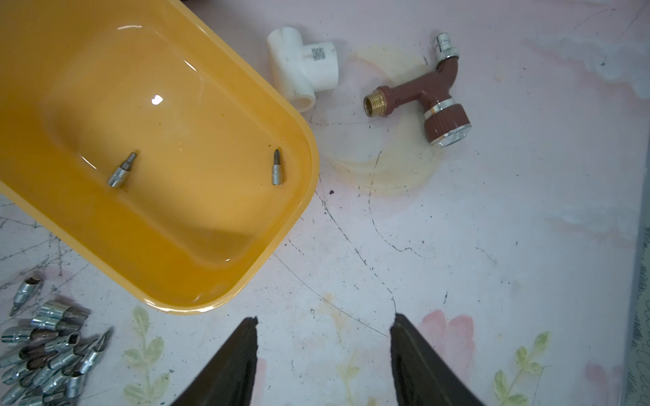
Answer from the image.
Q: To nudge the brown tap with the gripper, which way should the gripper head, right or left, from the camera's view?
[A] left
[B] right
A: B
Q: Is the pixel column number of the brown tap lower than that of the image's centre column?
[A] no
[B] yes
A: A
